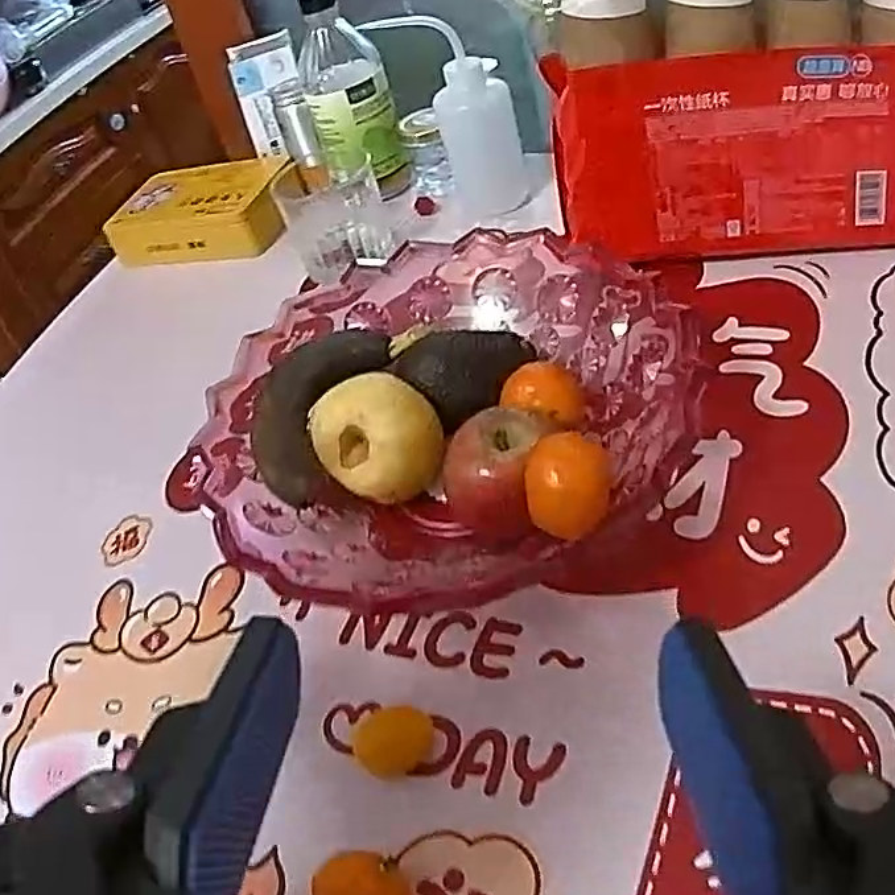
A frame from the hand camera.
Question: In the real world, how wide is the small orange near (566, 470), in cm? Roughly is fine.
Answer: Approximately 4 cm.

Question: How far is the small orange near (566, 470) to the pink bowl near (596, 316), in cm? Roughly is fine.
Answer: Approximately 16 cm.

